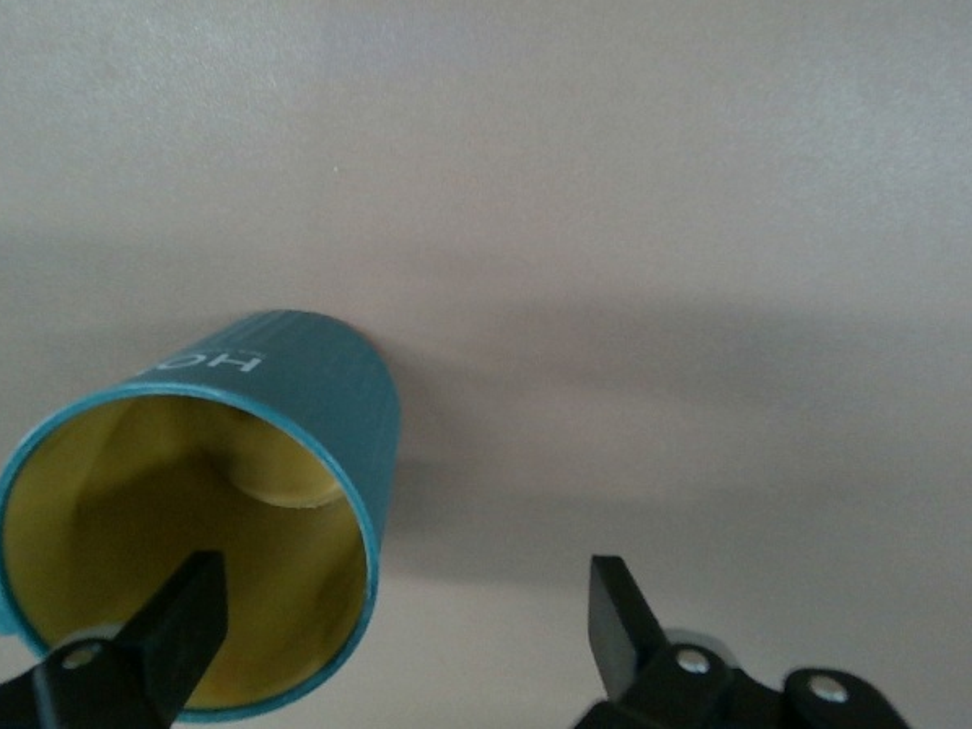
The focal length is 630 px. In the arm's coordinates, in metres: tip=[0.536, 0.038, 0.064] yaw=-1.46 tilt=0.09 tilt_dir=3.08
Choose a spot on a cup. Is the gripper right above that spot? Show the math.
Cup: at (207, 510)
Spot straight below the gripper: (426, 466)
Gap right in the image ~ -0.073 m
Gap up in the image ~ -0.006 m
Image right, in the arm's axes = (cos(yaw), sin(yaw)) = (cos(-1.46), sin(-1.46)) = (0.111, -0.994)
Image up, in the arm's axes = (-sin(yaw), cos(yaw)) = (0.994, 0.111)
Move = gap right * image right + gap up * image up = -0.073 * (0.111, -0.994) + (-0.006) * (0.994, 0.111) = (-0.014, 0.072) m
New position = tip + move = (0.536, 0.038) + (-0.014, 0.072) = (0.522, 0.110) m
Distance to move = sqrt((-0.014)**2 + 0.072**2) = 0.073 m
Lined up (within 0.02 m)? 0.073 >= 0.02, so no
